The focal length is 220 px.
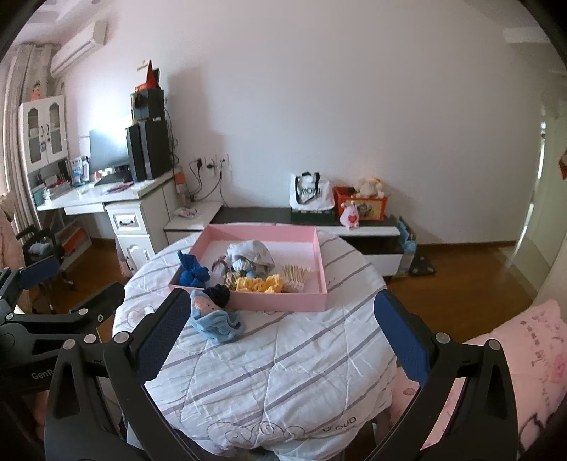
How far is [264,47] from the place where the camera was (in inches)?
42.62

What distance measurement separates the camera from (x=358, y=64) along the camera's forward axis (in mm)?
1112

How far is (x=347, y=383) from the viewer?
9.54 inches

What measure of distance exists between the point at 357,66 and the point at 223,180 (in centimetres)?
126.8

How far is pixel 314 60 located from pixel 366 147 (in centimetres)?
71.2

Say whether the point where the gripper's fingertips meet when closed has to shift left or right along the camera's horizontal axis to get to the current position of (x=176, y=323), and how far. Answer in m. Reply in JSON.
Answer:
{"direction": "left", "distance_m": 0.050}

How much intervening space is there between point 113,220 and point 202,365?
1.244 meters

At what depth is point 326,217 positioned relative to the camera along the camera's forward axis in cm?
140.1

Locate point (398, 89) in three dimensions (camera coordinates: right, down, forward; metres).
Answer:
(0.835, -0.992, 1.166)

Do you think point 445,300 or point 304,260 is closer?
point 304,260

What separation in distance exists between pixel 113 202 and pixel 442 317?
7.314 feet

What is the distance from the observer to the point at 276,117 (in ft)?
4.322

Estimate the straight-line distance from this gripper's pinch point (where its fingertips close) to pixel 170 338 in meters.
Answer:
0.072

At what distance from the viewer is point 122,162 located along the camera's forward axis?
1.281 metres

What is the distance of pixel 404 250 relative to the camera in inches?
52.18

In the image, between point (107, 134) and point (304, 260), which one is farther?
point (107, 134)

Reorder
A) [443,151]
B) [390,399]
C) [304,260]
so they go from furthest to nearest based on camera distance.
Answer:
[443,151] > [304,260] > [390,399]

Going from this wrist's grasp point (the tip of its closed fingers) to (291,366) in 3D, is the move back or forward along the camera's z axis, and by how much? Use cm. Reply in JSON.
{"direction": "forward", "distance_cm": 14.4}

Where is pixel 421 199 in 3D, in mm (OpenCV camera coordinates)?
(1153, -244, 1535)

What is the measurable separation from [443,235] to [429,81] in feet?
4.566

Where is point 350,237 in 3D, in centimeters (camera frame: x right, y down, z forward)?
(42.8, 5.7, 132.5)

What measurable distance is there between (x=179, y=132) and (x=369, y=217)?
4.801ft

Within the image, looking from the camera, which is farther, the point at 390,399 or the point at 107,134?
the point at 107,134

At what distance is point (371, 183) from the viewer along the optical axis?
1.340 metres

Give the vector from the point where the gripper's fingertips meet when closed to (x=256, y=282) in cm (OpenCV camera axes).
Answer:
(-4.5, 5.7, 24.3)

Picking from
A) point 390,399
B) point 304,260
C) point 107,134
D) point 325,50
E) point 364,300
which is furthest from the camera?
point 107,134

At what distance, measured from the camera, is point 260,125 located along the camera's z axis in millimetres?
1342
